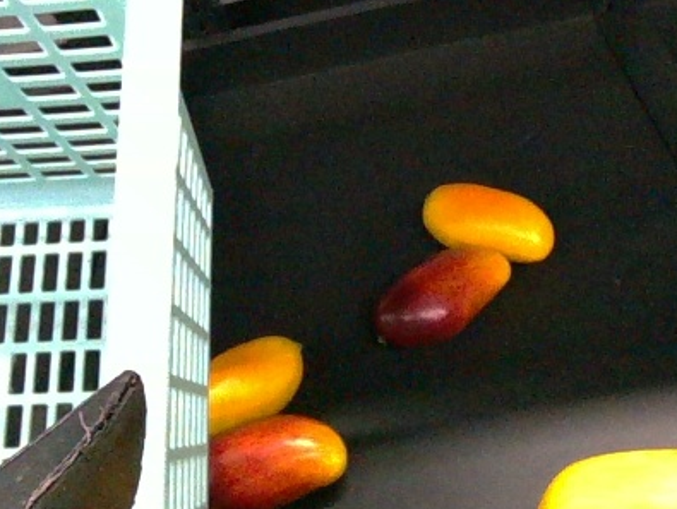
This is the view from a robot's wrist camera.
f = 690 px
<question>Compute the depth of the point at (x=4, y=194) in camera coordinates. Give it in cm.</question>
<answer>about 41.9 cm</answer>
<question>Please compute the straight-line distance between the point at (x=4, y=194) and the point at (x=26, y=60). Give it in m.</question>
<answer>about 0.158 m</answer>
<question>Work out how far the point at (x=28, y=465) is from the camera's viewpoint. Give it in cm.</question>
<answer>about 7.9 cm</answer>
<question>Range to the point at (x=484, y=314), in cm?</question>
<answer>about 55.6 cm</answer>
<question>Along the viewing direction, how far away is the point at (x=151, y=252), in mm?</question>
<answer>about 202 mm</answer>
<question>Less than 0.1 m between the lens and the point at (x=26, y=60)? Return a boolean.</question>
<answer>false</answer>
